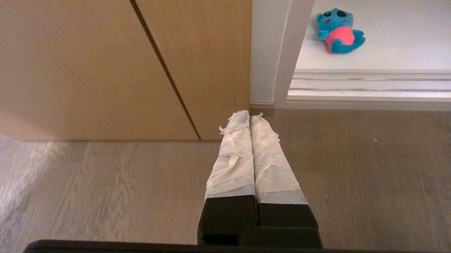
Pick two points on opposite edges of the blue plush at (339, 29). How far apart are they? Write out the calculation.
Real span ≈ 11.2 cm
Opposite edges: (323, 39), (353, 21)
Apparent span = √((353 − 323)² + (39 − 21)²) = 35 px
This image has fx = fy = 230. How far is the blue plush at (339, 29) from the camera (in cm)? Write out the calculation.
Depth = focal length × real span ÷ apparent span = 230 × 11.2 ÷ 35 = 73.6 cm
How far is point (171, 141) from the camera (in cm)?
79.4
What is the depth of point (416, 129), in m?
0.747
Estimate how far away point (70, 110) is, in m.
0.595
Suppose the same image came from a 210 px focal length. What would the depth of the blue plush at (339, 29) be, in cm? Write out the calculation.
Depth = focal length × real span ÷ apparent span = 210 × 11.2 ÷ 35 = 67.2 cm
